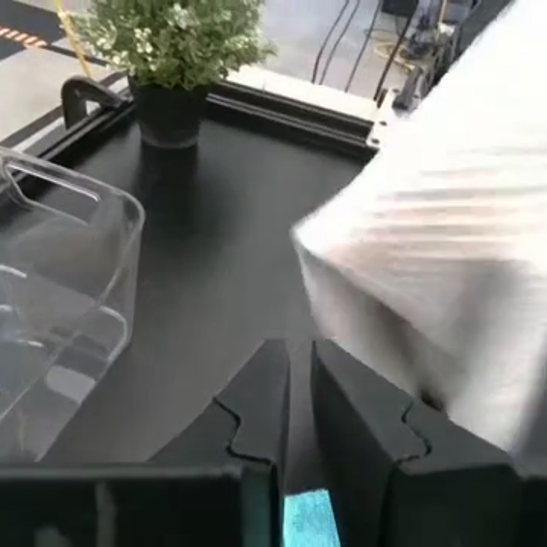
lateral and vertical fingertip move to the small potted plant located at 180,43 (meters)	left 0.08; up 0.10
remaining stroke from the gripper tips to the small potted plant located at 180,43 (meters)	0.37
